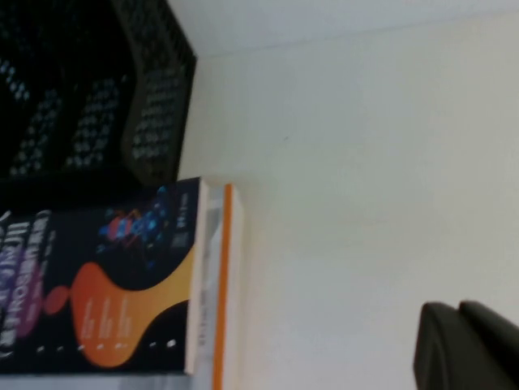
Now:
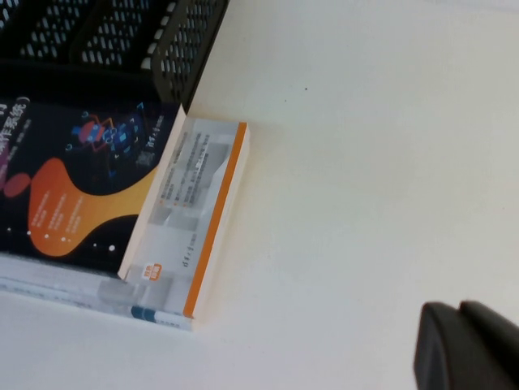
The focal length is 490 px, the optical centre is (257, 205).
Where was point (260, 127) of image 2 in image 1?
[250, 184]
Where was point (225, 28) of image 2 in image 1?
[195, 102]
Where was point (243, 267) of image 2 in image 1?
[267, 331]
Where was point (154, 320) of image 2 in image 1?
out of view
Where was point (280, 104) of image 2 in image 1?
[265, 156]
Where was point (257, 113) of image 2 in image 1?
[244, 171]
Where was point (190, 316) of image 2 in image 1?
out of view
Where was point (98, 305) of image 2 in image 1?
out of view
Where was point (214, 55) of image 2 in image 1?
[190, 130]
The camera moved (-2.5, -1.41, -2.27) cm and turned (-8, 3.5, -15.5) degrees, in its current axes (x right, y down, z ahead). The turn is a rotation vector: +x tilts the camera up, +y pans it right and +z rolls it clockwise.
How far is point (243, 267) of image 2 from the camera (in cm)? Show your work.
Same point in image 1: (267, 331)
Lens distortion: small
With the camera's turn undone = (267, 331) rotated by (8, -3.5, 15.5) degrees = (213, 255)
Shift in x = 213 − 243 = -30 px
Pixels from centre = 213 − 257 = -44 px
Depth = (focal length × move right − pixels from centre × move ahead) / shift = (490 × (-2.5) − (-44) × (-2.27)) / (-30) = (-1225 − 99.88) / (-30) = -1324.88 / (-30) = 44.2 cm
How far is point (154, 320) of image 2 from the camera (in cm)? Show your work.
Same point in image 1: out of view, so can't triangulate
Estimated depth ≈ 40.5 cm
